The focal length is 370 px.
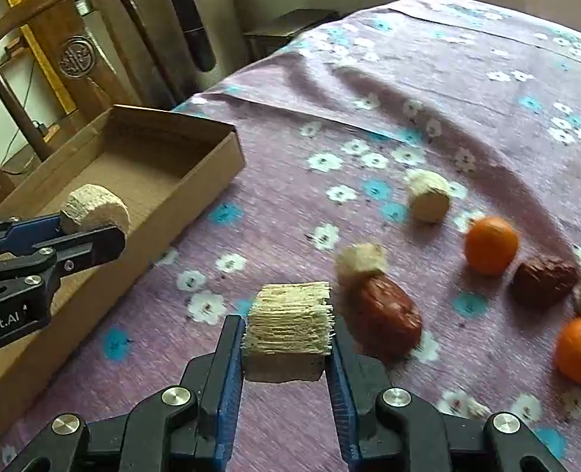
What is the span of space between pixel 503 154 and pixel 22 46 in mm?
2097

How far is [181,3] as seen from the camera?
4.993ft

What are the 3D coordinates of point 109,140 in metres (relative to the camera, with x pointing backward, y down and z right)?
(-0.377, -0.110, -0.208)

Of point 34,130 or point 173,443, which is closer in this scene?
point 173,443

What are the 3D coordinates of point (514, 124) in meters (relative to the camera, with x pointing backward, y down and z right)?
(-0.283, -0.102, 0.208)

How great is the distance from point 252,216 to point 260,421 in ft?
0.495

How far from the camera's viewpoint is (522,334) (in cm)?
17.1

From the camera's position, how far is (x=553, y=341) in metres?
0.162

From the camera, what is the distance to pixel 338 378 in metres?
0.091

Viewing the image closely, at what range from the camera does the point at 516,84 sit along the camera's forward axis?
1.073 ft

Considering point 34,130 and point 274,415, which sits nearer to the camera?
point 274,415

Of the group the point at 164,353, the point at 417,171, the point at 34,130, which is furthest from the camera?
the point at 34,130

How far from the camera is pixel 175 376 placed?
0.199m

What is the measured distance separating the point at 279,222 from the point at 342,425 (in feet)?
0.632

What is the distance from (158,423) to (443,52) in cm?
48.4

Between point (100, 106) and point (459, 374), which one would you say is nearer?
point (459, 374)

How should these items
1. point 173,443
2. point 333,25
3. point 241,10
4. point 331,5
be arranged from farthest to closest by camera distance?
1. point 241,10
2. point 331,5
3. point 333,25
4. point 173,443

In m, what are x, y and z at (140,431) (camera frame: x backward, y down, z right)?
(-0.065, 0.041, -0.031)

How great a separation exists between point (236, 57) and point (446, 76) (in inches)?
70.78

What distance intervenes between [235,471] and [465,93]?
38.0 cm

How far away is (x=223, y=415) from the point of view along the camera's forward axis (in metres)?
0.078

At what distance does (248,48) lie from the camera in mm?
1910

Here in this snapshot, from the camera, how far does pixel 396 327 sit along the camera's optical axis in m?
0.169
